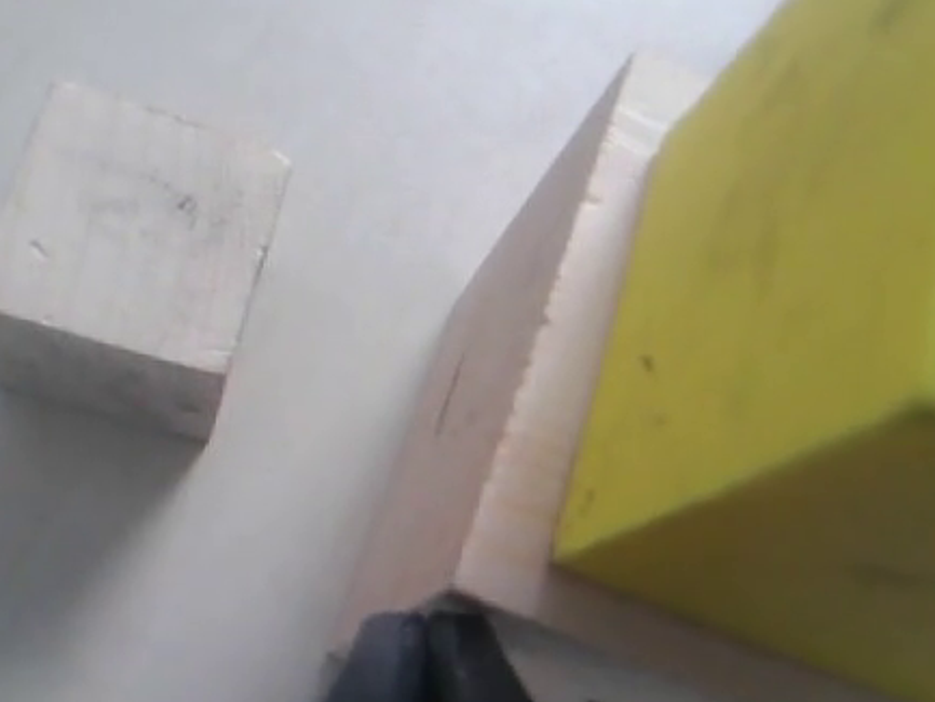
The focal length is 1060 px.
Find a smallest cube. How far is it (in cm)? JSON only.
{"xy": [113, 286], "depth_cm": 15.8}
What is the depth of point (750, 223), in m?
0.096
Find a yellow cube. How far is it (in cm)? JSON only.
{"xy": [843, 467], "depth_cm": 7.3}
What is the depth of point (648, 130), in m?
0.136
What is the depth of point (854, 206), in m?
0.079
